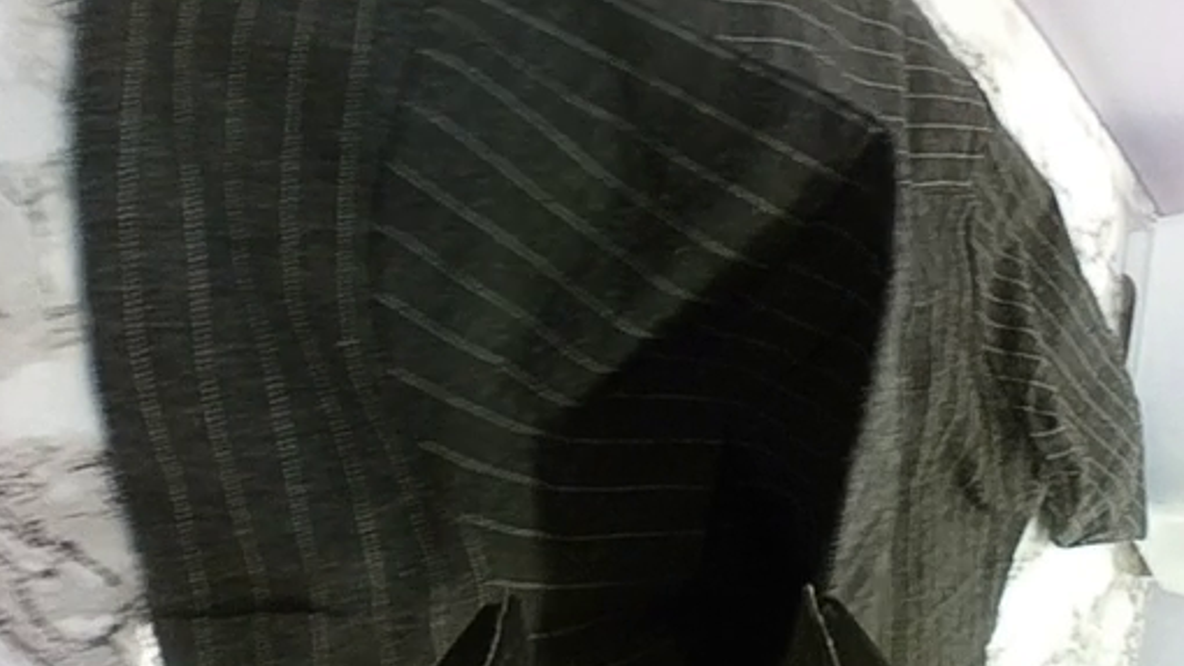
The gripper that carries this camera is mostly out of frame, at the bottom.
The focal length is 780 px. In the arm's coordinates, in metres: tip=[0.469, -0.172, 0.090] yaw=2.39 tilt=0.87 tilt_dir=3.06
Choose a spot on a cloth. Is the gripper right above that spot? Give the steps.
Cloth: pixel (481, 124)
Spot straight below the gripper: (423, 516)
Error right in the picture ≈ 0.015 m
Error up in the picture ≈ 0.079 m
Picture right, in the arm's axes = (cos(yaw), sin(yaw)) = (cos(2.39), sin(2.39)) = (-0.731, 0.683)
Picture up, in the arm's axes = (-sin(yaw), cos(yaw)) = (-0.683, -0.731)
Move = error right * picture right + error up * picture up = 0.015 * (-0.731, 0.683) + 0.079 * (-0.683, -0.731) = (-0.065, -0.048) m
Target = tip + move = (0.469, -0.172) + (-0.065, -0.048) = (0.404, -0.220) m
Distance to move = sqrt((-0.065)^2 + (-0.048)^2) = 0.081 m
Lined up (within 0.02 m)? 0.081 >= 0.02, so no
